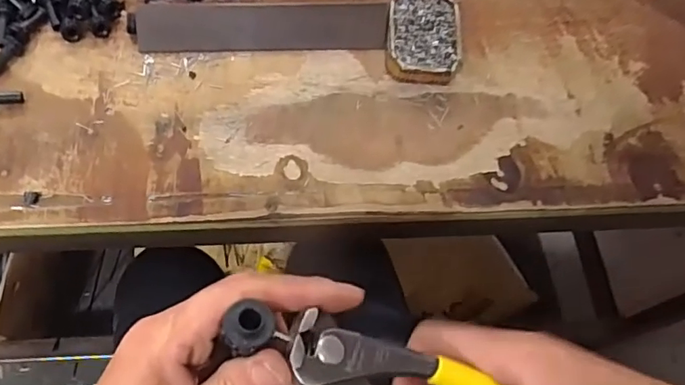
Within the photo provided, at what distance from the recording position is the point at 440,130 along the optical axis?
0.466 metres

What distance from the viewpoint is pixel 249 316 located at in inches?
7.53

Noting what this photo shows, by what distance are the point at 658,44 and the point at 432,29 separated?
205 millimetres

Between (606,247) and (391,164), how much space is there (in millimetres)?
700

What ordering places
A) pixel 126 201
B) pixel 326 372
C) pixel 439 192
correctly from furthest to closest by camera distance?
pixel 439 192
pixel 126 201
pixel 326 372

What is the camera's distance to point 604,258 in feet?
3.291

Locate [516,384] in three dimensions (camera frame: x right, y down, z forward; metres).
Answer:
(0.068, 0.077, 0.219)

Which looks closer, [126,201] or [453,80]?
[126,201]

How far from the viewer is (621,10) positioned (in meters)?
0.544

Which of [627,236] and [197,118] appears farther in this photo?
[627,236]

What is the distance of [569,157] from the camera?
1.524 feet

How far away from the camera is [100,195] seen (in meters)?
0.395

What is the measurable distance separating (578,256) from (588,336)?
0.500 ft

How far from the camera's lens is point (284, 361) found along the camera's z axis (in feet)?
0.618

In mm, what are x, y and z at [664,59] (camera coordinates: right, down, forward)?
(279, -116, 526)

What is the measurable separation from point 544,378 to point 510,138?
28.7 centimetres

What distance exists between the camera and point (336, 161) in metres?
0.443

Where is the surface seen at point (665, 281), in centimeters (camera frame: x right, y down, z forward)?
(47.9, 13.7, 87.6)

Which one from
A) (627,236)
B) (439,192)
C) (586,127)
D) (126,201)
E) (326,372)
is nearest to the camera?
(326,372)

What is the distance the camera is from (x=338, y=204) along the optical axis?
422 mm

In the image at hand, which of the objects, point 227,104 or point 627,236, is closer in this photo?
point 227,104

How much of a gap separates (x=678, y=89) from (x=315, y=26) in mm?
315

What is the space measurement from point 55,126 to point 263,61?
0.608ft
